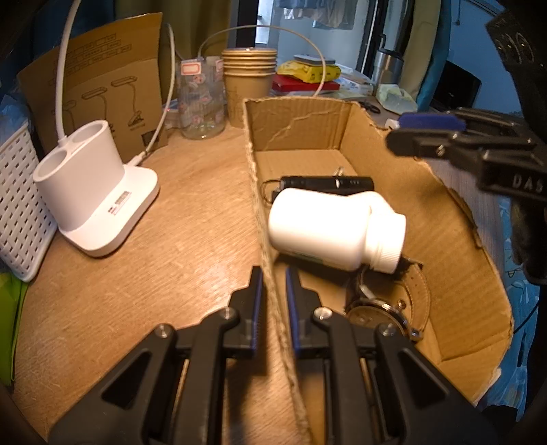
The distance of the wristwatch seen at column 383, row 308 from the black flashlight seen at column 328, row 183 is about 115 millimetres.
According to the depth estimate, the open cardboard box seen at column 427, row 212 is 123 millimetres from the camera.
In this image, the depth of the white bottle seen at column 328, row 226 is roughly 106 millimetres.
